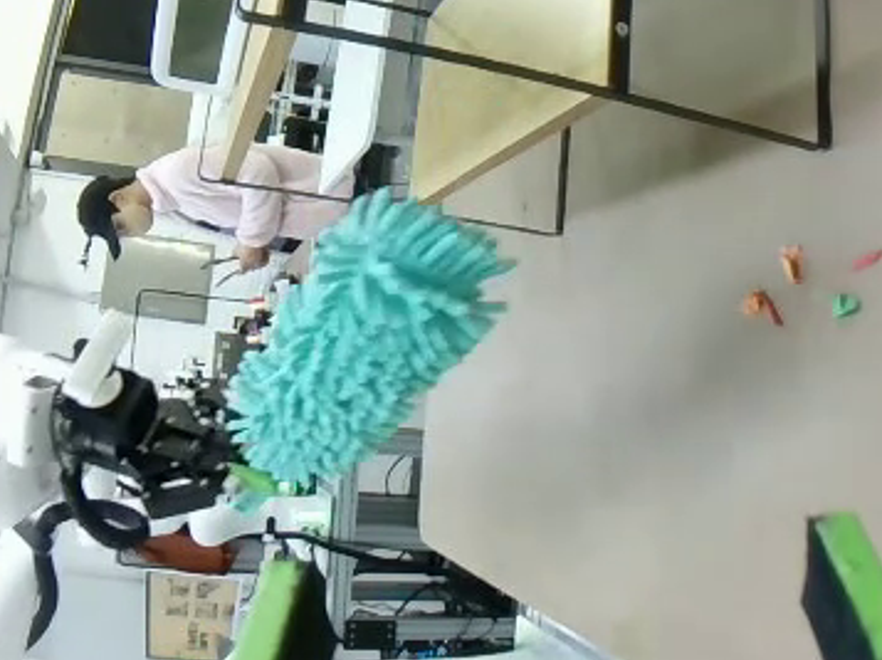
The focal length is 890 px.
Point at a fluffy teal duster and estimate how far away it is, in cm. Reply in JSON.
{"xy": [391, 312], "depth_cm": 47.5}
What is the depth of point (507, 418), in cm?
97.4
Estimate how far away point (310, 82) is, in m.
5.455
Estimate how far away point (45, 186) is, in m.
5.328
